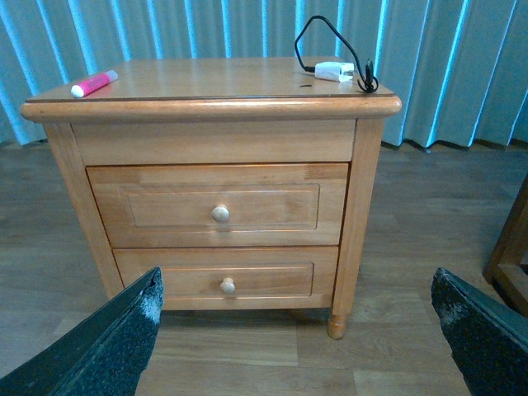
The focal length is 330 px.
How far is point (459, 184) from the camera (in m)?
1.202
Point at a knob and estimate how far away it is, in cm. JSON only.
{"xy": [220, 214], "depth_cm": 47.9}
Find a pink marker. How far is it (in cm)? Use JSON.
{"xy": [97, 82], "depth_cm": 45.7}
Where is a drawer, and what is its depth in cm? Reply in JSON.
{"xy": [191, 205], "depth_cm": 48.9}
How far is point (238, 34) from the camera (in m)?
1.266
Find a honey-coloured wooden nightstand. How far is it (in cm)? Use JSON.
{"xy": [223, 172], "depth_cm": 46.2}
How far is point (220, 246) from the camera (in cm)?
52.9
